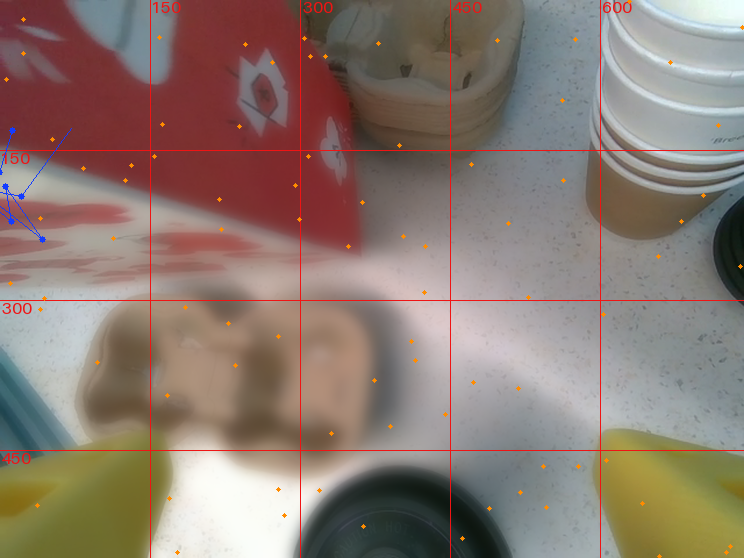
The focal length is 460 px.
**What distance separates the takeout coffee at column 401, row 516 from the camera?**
6.6 inches

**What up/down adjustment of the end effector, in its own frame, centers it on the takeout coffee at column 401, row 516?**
down 3.2 inches

